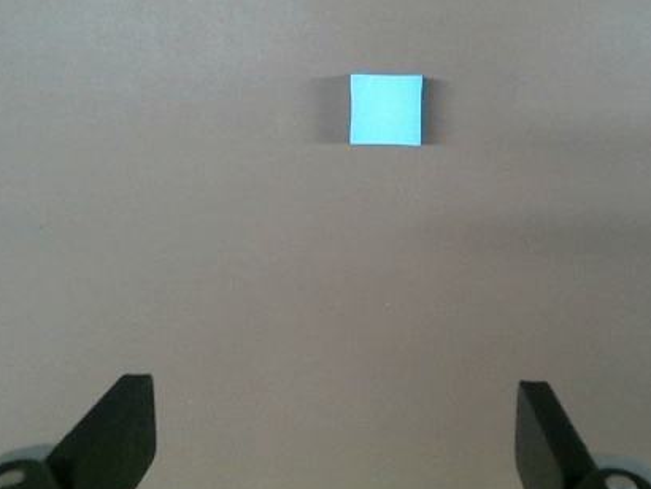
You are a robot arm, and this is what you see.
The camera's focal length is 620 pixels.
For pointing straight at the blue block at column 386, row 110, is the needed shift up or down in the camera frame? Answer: Up.
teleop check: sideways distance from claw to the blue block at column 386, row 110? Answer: Right 0.020 metres.
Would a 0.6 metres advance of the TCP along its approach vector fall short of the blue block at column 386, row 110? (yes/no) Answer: No.
